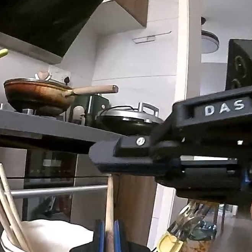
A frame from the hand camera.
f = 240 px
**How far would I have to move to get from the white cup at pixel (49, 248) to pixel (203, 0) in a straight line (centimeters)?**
That's roughly 293.1 cm.

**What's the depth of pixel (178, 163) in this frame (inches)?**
I'd say 6.2 in.

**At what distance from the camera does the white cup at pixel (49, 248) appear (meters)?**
The depth is 0.187 m.

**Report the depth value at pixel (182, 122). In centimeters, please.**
Estimated at 11.2 cm.

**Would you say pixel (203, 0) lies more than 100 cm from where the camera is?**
yes

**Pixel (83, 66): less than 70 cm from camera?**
no

